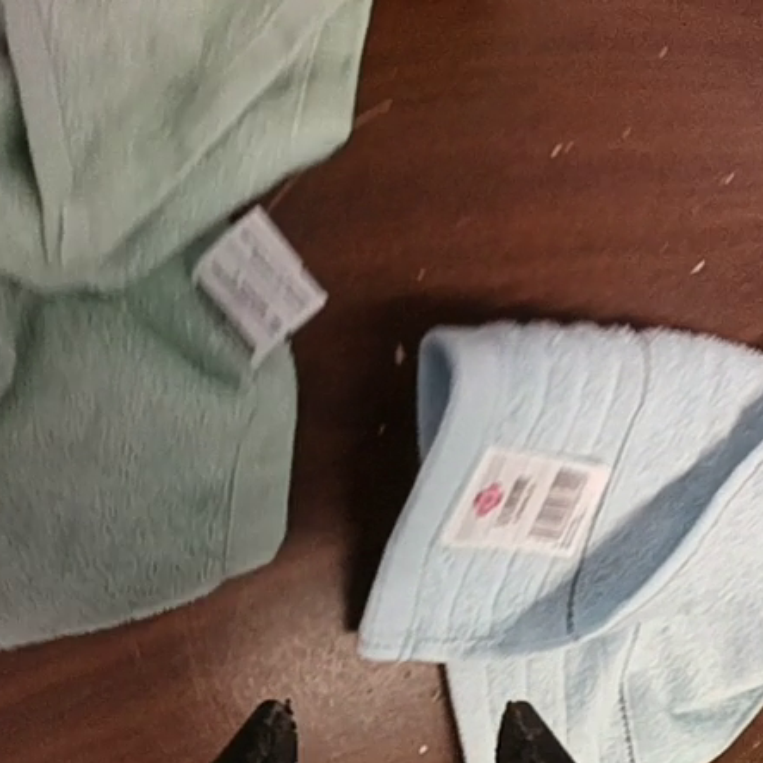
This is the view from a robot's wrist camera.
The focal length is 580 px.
Is the gripper to the right or left of the towel located at (x=731, y=490) in the image?
left

To end up at the towel located at (x=731, y=490), should the label be nudged left or right?
right

If we drive the gripper forward 1 inch, do the fingertips go past the point where they'd be even with the label? Reply YES or NO.
NO

